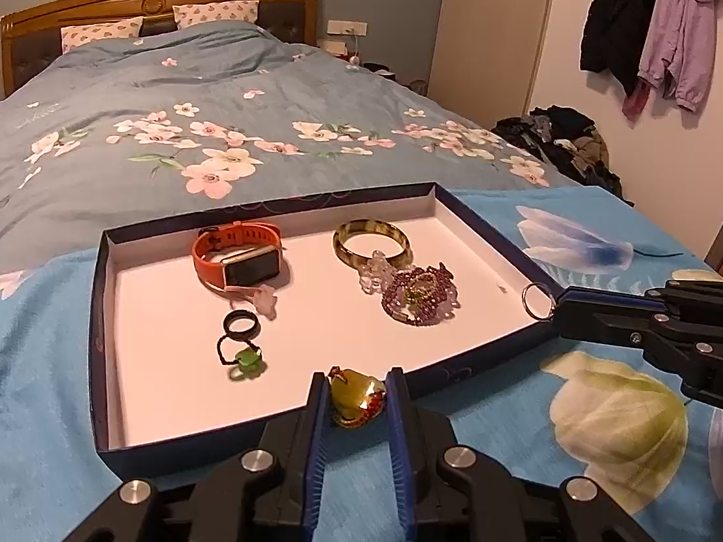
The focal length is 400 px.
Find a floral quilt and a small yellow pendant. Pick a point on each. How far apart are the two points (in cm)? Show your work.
Floral quilt: pixel (204, 115), depth: about 78.6 cm
Small yellow pendant: pixel (356, 393), depth: about 12.3 cm
Difference across the image: about 51.4 cm
Depth difference = 78.6 - 12.3 = 66.3 cm
Distance = sqrt(difference across the image^2 + depth difference^2) = sqrt(51.4^2 + 66.3^2) = 83.9 cm
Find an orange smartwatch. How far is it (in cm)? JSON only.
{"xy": [247, 269], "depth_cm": 26.2}
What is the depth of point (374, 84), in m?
1.219
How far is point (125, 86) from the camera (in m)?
0.933
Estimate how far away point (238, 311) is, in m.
0.248
